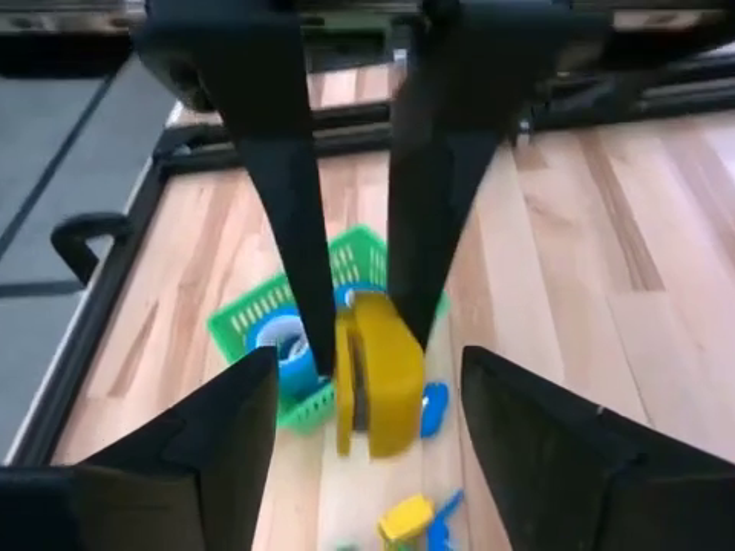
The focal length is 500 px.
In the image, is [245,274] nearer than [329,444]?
No

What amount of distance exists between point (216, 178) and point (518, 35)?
0.541m

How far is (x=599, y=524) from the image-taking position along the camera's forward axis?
0.064 meters

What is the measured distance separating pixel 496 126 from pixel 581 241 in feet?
1.244

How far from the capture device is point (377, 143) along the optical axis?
56.3 centimetres

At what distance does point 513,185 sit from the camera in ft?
1.643

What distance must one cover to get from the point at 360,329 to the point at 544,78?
60 mm

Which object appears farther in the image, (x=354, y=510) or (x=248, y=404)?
(x=354, y=510)

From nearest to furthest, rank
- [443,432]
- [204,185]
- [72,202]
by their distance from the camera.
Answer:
[443,432]
[204,185]
[72,202]

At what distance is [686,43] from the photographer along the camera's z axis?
131 millimetres

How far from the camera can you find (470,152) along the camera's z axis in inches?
4.03

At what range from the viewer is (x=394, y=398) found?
90 mm

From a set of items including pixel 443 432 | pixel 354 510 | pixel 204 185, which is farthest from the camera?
pixel 204 185

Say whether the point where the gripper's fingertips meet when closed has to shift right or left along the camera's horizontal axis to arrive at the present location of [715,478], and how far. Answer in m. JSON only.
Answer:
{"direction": "right", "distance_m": 0.031}

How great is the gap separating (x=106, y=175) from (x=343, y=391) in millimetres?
2371

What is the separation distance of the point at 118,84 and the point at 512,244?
286.4cm

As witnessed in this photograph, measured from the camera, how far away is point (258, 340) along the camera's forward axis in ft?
1.209

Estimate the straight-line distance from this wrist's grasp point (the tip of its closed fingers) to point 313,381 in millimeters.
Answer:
259

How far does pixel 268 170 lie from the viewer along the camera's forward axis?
0.315 ft

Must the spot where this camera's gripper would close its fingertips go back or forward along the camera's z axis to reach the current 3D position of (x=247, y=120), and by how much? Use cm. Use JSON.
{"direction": "back", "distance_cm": 1.8}

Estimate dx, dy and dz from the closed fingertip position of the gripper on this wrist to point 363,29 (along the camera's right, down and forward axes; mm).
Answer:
(-2, -77, 5)

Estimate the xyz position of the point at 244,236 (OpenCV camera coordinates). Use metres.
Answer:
(-0.130, -0.041, 0.512)

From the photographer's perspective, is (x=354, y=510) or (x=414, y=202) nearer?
(x=414, y=202)

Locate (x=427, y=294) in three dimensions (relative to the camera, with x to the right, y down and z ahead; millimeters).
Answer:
(13, 4, 110)

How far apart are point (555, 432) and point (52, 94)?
11.158 feet

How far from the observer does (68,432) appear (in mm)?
392

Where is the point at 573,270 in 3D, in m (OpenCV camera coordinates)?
(0.170, -0.004, 0.427)
